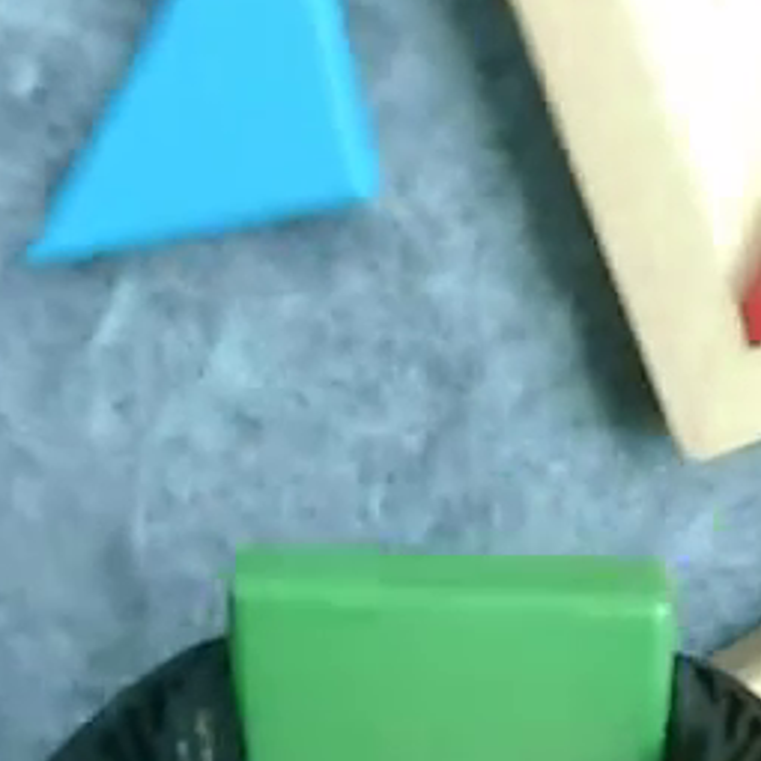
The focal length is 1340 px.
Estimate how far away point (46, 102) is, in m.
0.129
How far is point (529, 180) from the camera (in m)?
0.132
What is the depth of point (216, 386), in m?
0.139
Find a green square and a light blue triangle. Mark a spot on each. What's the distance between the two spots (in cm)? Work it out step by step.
Green square: pixel (449, 711), depth ≈ 11.3 cm
Light blue triangle: pixel (237, 123), depth ≈ 12.0 cm
Difference across the image ≈ 5.5 cm
Depth difference = 12.0 - 11.3 = 0.7 cm
Distance = sqrt(difference across the image^2 + depth difference^2) = sqrt(5.5^2 + 0.7^2) = 5.5 cm
